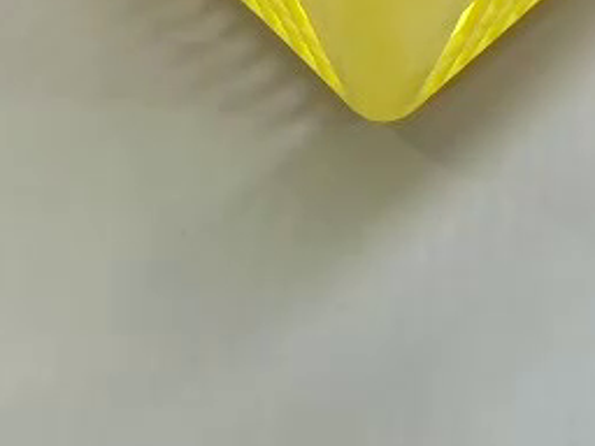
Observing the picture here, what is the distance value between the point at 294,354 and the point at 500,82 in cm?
10.5

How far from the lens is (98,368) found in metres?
0.247

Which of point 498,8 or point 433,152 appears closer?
point 498,8

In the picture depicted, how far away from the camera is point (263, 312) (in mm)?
248

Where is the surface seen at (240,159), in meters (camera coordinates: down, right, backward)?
(-0.020, -0.017, -0.257)

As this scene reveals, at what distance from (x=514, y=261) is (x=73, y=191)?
0.138 m

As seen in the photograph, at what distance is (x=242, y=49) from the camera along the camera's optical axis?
264 mm

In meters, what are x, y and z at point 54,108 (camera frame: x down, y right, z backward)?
(-0.038, -0.079, -0.265)

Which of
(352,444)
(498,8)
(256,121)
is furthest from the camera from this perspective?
(256,121)

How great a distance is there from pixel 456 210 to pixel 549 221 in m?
0.029

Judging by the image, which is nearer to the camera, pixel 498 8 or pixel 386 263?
pixel 498 8

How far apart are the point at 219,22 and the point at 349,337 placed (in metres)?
0.109

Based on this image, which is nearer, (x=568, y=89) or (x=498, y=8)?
(x=498, y=8)

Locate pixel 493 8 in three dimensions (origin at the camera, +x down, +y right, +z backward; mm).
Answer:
(-55, 51, -207)

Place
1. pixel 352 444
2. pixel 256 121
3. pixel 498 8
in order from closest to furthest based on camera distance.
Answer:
pixel 498 8 → pixel 352 444 → pixel 256 121

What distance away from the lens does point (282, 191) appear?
10.02 inches

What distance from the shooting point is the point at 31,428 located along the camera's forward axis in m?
0.245

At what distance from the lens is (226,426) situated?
0.792 ft

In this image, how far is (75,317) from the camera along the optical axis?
251mm

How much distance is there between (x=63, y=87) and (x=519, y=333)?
16.3cm

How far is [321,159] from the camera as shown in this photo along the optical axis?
25.5 centimetres

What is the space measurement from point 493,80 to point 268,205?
0.265 feet

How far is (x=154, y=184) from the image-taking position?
0.258 metres
